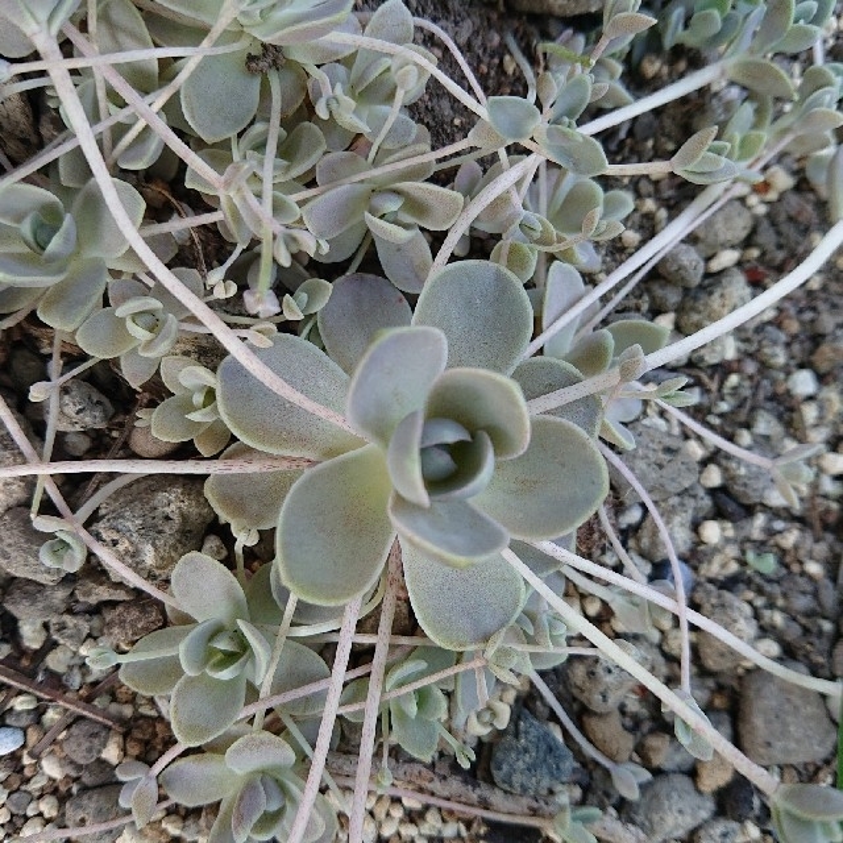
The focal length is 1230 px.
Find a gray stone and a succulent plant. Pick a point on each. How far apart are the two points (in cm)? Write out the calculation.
Gray stone: at (154, 523), depth: about 23.9 cm
Succulent plant: at (211, 655), depth: about 22.2 cm
Difference across the image: about 2.6 cm
Depth difference = 23.9 - 22.2 = 1.7 cm
Distance = sqrt(difference across the image^2 + depth difference^2) = sqrt(2.6^2 + 1.7^2) = 3.1 cm
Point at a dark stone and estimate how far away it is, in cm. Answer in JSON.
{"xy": [530, 758], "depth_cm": 25.4}
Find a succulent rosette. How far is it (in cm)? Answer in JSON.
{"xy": [423, 456], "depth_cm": 19.7}
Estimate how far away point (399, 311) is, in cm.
23.3
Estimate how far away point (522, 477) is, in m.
0.211
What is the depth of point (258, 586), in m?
0.238
